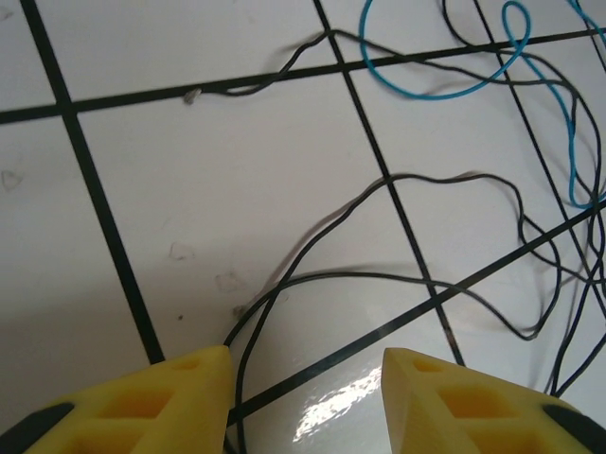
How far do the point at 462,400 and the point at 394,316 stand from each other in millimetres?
65

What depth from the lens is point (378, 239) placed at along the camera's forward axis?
0.462 ft

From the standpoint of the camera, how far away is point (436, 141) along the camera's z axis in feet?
0.535

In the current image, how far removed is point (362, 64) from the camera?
0.154 metres

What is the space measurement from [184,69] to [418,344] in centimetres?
12.8

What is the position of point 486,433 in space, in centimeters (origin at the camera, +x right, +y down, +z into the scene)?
(2.9, 3.2, 5.9)

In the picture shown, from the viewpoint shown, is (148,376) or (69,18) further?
(69,18)

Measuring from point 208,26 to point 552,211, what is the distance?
18.0 centimetres

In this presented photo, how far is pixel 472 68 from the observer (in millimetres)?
183

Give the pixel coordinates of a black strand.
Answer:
[397, 177]

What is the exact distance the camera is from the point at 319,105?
0.142m

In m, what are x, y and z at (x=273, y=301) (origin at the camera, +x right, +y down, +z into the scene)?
(-0.009, 0.023, 0.119)

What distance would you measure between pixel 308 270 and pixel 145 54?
0.087m

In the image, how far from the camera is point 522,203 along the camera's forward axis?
0.174 meters

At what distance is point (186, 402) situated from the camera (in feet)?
0.214

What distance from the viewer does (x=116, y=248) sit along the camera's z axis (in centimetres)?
10.5

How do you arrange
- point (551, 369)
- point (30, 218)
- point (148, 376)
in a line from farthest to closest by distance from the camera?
point (551, 369), point (30, 218), point (148, 376)
